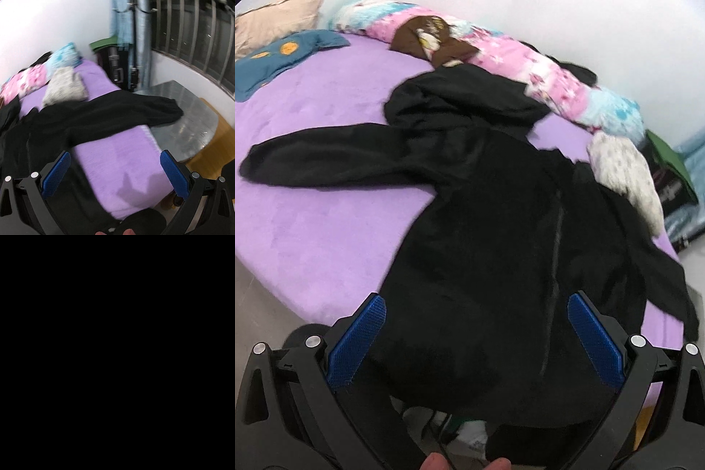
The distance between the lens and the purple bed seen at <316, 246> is 0.305 metres.
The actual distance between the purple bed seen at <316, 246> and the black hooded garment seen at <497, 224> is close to 0.320 metres.
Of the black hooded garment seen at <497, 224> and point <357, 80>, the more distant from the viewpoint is point <357, 80>.
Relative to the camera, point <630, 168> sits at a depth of 0.556 metres.
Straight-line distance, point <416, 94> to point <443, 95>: 0.068 metres.
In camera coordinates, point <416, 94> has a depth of 0.474 metres.
